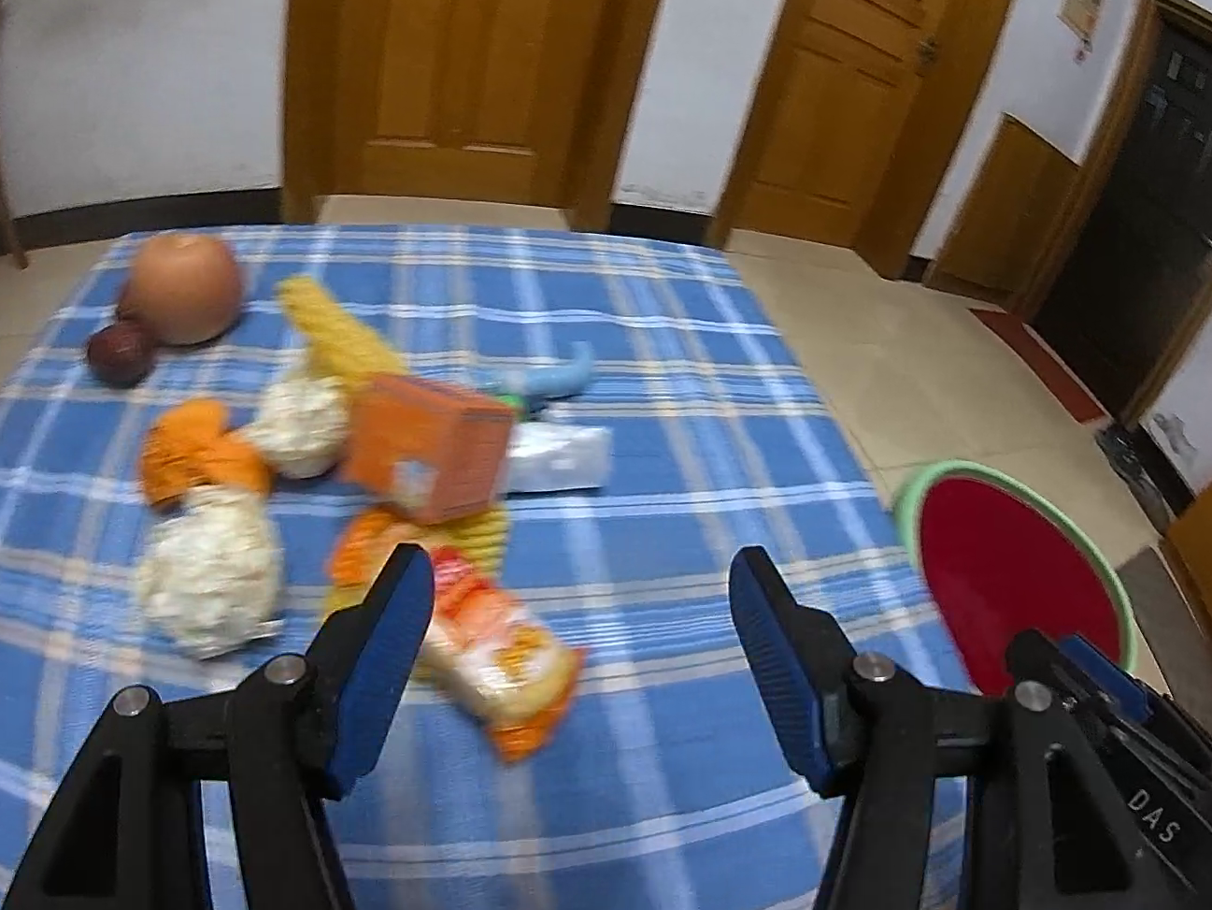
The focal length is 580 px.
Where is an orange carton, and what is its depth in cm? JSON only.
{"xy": [426, 443], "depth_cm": 18.8}
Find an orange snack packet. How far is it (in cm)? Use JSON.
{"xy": [489, 651], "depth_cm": 17.1}
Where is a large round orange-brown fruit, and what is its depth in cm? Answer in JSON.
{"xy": [182, 279], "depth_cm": 25.1}
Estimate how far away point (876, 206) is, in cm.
207.8
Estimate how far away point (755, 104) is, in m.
1.51
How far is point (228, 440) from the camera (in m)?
0.22
